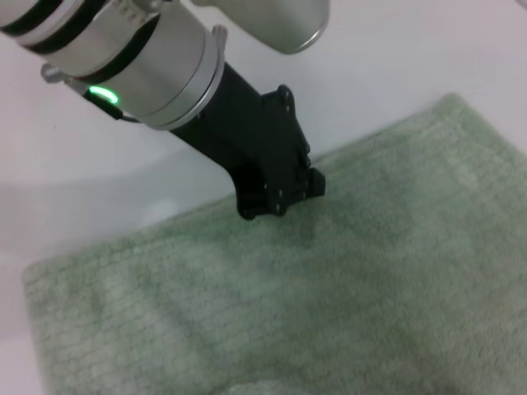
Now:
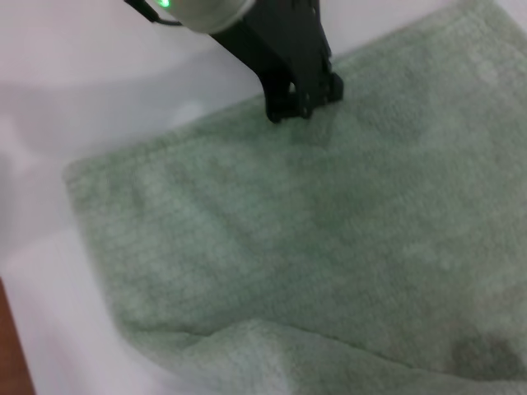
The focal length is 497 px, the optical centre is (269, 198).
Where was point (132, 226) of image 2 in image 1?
[87, 335]
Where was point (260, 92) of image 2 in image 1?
[233, 189]
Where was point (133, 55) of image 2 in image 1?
[109, 154]
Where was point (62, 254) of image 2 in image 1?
[9, 365]
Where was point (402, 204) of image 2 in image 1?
[380, 314]
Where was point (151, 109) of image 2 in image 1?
[121, 208]
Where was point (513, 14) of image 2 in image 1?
[490, 119]
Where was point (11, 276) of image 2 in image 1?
out of view
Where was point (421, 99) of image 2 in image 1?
[398, 202]
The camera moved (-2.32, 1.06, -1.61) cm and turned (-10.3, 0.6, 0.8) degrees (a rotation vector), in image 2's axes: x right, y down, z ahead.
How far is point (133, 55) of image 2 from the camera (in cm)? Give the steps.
In image 1: (109, 154)
Lens distortion: small
Corrected for the turn = (109, 154) rotated by (10.3, -0.6, -0.8) degrees = (97, 64)
Shift in x = 97 − 133 = -36 px
Pixels from centre = 97 − 269 = -172 px
Depth = (focal length × move right − pixels from centre × move ahead) / shift = (497 × (-2.32) − (-172) × (-1.61)) / (-36) = (-1153.04 − 276.92) / (-36) = -1429.96 / (-36) = 39.7 cm
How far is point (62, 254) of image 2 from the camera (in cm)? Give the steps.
In image 1: (9, 365)
Lens distortion: small
Corrected for the turn = (9, 365) rotated by (10.3, -0.6, -0.8) degrees = (15, 274)
Shift in x = 15 − 62 = -47 px
Pixels from centre = 15 − 269 = -254 px
Depth = (focal length × move right − pixels from centre × move ahead) / shift = (497 × (-2.32) − (-254) × (-1.61)) / (-47) = (-1153.04 − 408.94) / (-47) = -1561.98 / (-47) = 33.2 cm
